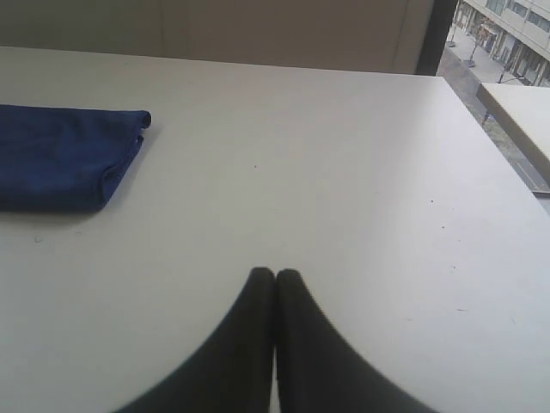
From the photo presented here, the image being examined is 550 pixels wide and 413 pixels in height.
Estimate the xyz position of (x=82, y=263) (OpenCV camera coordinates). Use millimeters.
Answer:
(-141, 55, 316)

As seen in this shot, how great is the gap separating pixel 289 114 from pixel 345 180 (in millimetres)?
159

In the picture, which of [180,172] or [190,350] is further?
[180,172]

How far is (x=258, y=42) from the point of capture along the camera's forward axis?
2.553 feet

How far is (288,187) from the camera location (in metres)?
0.412

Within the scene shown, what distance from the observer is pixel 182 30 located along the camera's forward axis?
0.757 metres

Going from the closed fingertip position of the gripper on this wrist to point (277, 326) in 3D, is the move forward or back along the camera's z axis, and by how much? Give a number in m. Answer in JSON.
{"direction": "back", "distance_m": 0.025}

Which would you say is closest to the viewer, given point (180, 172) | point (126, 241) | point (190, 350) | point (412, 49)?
point (190, 350)

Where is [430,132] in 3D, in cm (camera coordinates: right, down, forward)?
(19.5, -7.0, 52.8)

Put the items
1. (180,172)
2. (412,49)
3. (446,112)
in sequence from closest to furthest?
(180,172) < (446,112) < (412,49)

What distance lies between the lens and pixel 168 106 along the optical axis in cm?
54.9

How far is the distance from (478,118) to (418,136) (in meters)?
0.142

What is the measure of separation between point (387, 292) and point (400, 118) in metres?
0.313

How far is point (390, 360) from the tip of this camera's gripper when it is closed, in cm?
17.5

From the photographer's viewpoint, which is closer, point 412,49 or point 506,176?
point 506,176

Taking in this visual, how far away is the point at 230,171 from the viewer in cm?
42.9

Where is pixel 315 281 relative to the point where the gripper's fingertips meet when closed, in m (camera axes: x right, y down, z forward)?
(0.031, 0.036, 0.192)

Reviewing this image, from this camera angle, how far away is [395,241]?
35.5cm

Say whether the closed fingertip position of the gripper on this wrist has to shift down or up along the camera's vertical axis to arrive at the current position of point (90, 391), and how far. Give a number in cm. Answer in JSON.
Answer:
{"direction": "down", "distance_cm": 8.0}

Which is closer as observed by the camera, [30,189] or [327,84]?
[30,189]

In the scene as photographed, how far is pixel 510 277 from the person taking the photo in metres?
0.328

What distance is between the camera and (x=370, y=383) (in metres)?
0.068

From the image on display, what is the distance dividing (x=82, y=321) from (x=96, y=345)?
2.3 centimetres

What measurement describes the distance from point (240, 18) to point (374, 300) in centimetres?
60.5

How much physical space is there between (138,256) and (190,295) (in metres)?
0.057

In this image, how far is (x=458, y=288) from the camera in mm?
315

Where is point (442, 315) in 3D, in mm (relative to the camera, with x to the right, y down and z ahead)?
(116, 87, 293)
